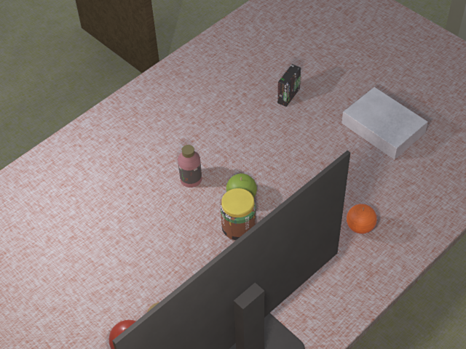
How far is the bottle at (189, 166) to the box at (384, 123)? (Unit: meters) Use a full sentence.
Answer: The direct distance between the bottle at (189, 166) and the box at (384, 123) works out to 0.51 m.
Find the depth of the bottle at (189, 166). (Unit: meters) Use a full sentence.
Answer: From the viewpoint of this photo, the bottle at (189, 166) is 2.01 m away.
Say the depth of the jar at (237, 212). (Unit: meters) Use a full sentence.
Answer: Seen from the camera, the jar at (237, 212) lies at a depth of 1.89 m.
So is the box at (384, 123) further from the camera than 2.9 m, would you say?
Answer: no
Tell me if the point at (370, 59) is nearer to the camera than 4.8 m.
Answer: yes
